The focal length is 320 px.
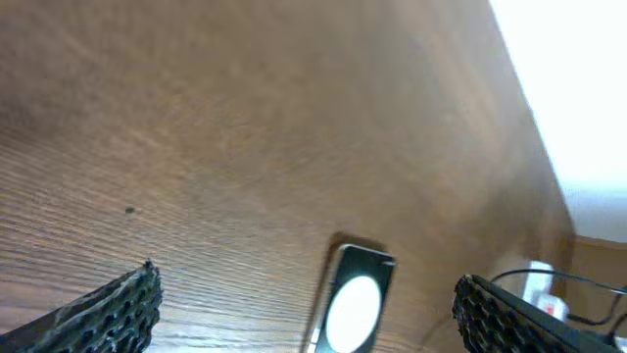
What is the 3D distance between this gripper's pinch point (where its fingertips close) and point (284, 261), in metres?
0.102

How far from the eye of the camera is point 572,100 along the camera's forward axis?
45.4cm

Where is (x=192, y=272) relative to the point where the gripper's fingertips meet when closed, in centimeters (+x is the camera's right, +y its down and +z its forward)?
(-5.9, 1.3, 6.2)

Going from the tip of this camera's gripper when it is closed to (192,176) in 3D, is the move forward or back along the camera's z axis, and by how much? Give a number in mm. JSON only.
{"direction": "forward", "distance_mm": 58}

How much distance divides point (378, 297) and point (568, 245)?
827mm

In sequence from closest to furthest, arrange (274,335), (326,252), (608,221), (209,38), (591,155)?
(209,38) → (274,335) → (326,252) → (591,155) → (608,221)

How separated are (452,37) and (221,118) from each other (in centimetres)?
26.0

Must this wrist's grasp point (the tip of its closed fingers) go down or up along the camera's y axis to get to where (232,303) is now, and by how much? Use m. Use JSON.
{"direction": "down", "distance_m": 0.035}

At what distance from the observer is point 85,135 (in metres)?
0.124

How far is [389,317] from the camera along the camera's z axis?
0.908 feet

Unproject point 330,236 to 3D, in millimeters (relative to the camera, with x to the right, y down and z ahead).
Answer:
(11, 41, 220)

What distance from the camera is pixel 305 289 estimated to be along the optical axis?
20.8cm

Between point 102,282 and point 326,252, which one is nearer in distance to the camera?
point 102,282

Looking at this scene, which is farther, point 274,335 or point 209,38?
point 274,335

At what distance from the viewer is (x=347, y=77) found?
219 mm

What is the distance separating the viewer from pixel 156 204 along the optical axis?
0.470 ft

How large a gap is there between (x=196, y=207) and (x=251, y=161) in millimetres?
38

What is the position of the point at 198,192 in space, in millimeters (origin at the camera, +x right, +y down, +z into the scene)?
(-57, 8, 156)

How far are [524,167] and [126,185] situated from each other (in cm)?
55.7

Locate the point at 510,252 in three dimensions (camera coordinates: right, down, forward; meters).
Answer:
(0.306, 0.117, 0.490)

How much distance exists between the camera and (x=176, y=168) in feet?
0.486

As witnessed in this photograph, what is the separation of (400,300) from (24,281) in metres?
0.262

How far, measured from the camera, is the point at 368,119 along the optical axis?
0.238 metres

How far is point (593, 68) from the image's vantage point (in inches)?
15.60

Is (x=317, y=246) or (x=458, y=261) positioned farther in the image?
(x=458, y=261)

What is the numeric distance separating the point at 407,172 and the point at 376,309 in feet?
0.381

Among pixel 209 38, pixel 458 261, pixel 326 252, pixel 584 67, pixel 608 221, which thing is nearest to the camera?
pixel 209 38
